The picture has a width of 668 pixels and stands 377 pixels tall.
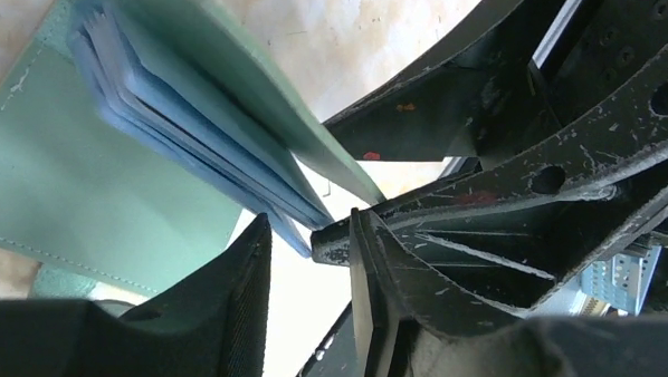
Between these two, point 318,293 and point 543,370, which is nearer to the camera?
point 543,370

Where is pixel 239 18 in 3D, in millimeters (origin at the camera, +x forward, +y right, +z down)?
(196, -39, -71)

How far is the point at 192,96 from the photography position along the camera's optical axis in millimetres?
122

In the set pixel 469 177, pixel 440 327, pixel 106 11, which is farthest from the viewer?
pixel 469 177

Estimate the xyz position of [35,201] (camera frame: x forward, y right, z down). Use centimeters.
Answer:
(15.1, -9.6, 0.4)

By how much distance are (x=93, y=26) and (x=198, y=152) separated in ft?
0.15

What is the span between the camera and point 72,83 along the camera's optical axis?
149mm

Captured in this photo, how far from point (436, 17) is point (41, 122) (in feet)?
0.81

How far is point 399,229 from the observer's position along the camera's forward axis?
157mm

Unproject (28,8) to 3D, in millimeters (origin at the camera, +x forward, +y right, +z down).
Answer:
(137, -91, -54)

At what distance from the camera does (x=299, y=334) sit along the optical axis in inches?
10.87

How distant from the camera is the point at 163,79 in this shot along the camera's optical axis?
4.63 inches

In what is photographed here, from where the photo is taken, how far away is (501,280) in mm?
175

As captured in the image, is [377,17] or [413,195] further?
[377,17]

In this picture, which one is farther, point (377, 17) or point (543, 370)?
point (377, 17)

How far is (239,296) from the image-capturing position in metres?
0.09

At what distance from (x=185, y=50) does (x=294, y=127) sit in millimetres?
36

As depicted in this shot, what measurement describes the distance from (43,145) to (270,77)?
0.08 metres

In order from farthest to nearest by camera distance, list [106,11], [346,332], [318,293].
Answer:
1. [346,332]
2. [318,293]
3. [106,11]

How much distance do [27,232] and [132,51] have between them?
3.05 inches

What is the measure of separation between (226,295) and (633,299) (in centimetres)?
81.2

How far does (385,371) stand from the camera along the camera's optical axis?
0.285 ft

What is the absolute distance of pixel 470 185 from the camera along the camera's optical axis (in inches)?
5.59
